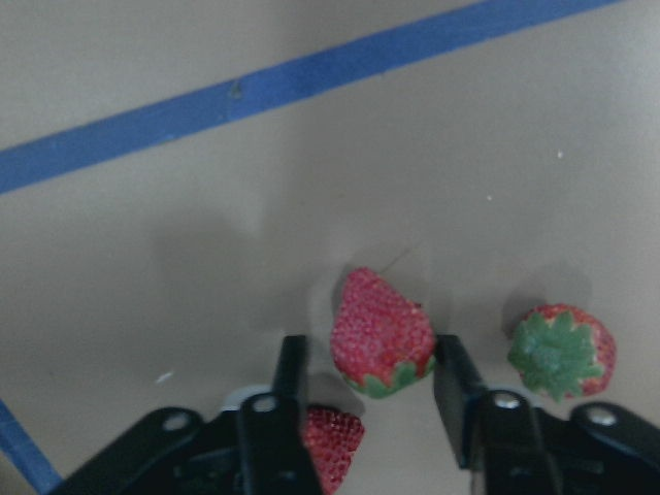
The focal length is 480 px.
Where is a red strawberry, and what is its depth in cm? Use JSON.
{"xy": [382, 339], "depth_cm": 13.0}
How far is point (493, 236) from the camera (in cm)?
15.4
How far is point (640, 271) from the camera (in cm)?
17.4
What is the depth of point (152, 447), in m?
0.096
